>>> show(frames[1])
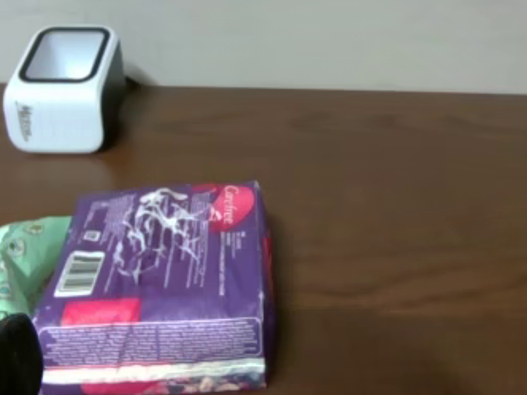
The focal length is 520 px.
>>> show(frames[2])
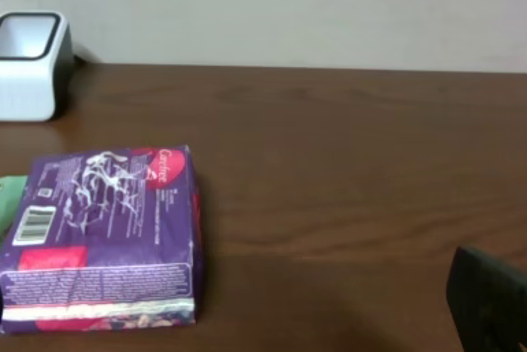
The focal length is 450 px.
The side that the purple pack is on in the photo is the left.
